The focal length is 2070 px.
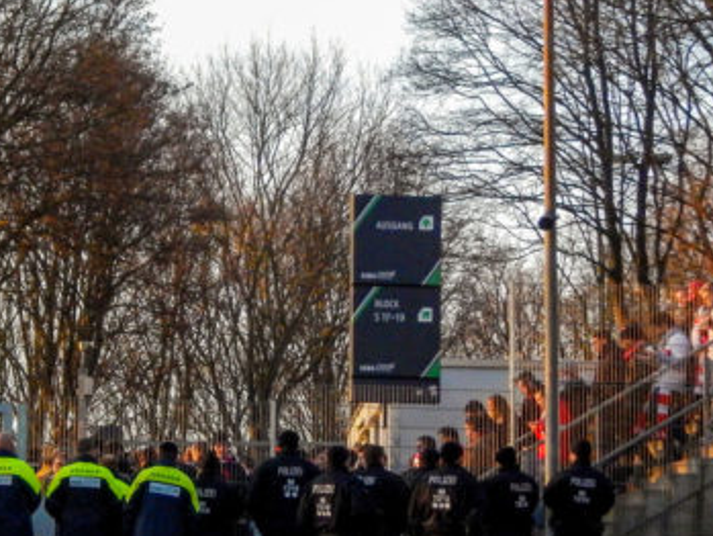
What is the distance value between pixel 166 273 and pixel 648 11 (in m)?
14.3

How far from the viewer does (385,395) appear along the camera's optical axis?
2473 centimetres

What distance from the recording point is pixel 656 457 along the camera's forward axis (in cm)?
2446

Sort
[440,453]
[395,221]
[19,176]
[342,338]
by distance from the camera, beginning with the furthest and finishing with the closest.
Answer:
[342,338], [19,176], [395,221], [440,453]

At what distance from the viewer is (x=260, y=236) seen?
52345 mm

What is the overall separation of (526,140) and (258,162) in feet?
53.1

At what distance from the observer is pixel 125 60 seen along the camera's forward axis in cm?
3722

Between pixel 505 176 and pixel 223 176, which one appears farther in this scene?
pixel 223 176

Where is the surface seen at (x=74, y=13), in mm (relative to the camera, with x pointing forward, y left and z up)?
(36874, 4993, 4502)

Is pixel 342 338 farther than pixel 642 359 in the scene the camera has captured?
Yes

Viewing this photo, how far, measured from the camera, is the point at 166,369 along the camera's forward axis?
4787 centimetres

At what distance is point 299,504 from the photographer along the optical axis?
65.7 ft

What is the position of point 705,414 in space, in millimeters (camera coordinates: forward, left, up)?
(24177, -4087, -1708)

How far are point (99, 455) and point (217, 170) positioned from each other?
1200 inches

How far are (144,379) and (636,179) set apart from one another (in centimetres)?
1292

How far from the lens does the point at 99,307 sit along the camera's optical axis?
4145cm

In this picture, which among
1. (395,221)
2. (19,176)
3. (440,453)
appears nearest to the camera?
(440,453)

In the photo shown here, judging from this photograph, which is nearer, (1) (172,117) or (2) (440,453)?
(2) (440,453)

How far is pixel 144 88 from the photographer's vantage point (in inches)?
1463

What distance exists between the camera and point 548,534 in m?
23.2

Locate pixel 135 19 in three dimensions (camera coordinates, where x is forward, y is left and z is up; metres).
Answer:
(37.87, 4.01, 4.51)

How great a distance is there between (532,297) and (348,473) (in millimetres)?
16600

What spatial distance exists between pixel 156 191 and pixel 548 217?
51.7 ft
